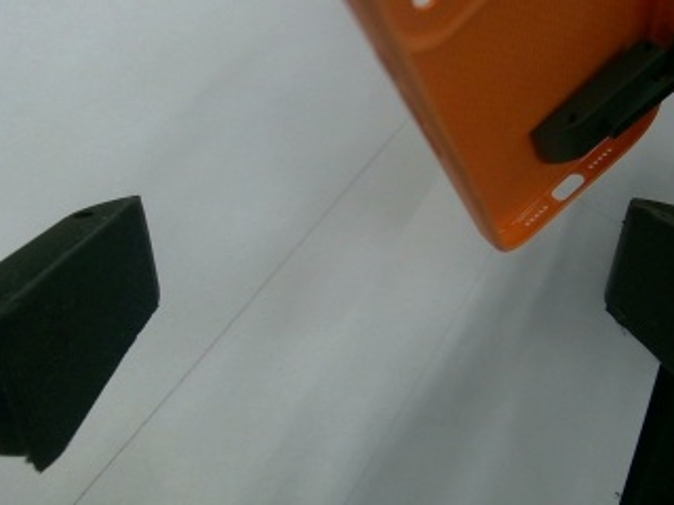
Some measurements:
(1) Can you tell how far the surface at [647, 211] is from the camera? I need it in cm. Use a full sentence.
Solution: The surface at [647, 211] lies at roughly 7.5 cm from the camera.
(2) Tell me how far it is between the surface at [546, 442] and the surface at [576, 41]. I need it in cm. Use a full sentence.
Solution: Measured in 3D, the distance from the surface at [546, 442] to the surface at [576, 41] is 18.3 cm.
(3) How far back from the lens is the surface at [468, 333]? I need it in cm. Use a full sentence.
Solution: The range from the camera to the surface at [468, 333] is 24.1 cm.
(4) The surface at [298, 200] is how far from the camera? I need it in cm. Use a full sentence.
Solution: From the lens, the surface at [298, 200] is about 26.6 cm away.
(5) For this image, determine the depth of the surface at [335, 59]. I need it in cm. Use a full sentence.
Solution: From the viewpoint of this photo, the surface at [335, 59] is 32.3 cm away.
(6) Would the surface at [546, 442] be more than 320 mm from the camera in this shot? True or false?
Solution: false
